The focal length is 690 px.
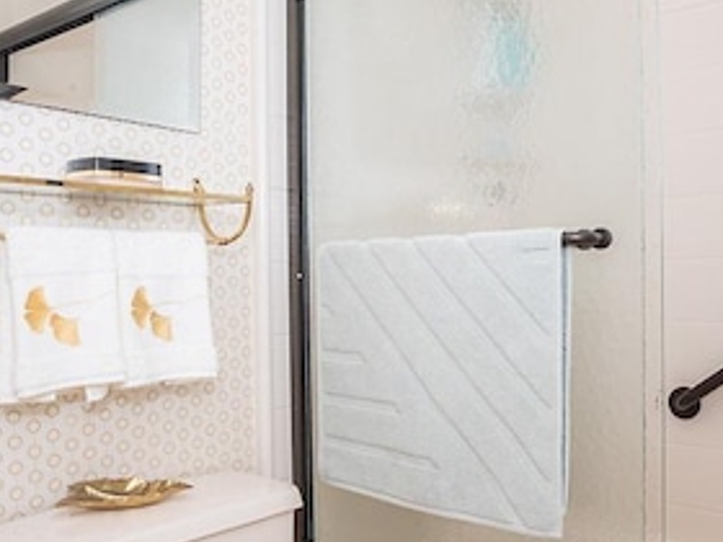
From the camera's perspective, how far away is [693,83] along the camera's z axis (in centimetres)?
160

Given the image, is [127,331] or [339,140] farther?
[339,140]

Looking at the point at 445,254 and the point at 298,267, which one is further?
the point at 298,267

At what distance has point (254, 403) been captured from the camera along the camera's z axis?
1.47 meters

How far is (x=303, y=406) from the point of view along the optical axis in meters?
1.47

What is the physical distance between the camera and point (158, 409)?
4.30ft

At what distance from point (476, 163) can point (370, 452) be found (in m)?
0.58

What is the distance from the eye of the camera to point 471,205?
47.1 inches

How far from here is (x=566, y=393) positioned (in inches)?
40.6

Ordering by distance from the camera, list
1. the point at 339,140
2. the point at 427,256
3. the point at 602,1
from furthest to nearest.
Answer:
the point at 339,140, the point at 427,256, the point at 602,1

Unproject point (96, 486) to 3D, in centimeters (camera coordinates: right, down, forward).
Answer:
(-42, 35, 119)

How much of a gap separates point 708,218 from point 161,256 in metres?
1.23

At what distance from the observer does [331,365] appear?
1.39 meters

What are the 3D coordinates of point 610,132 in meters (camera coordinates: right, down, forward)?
(0.38, -0.21, 1.01)

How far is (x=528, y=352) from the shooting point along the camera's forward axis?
106 centimetres

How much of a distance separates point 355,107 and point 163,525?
0.84 m

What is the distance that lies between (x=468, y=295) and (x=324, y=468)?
1.69 ft

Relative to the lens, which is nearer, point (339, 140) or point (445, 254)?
point (445, 254)

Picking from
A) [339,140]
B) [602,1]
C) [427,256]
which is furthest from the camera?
[339,140]

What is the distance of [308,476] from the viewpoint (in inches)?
58.1

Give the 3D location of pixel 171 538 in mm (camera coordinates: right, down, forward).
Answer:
(-272, 396, 1061)

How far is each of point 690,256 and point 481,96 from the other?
78 cm

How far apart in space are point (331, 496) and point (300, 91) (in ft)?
2.79
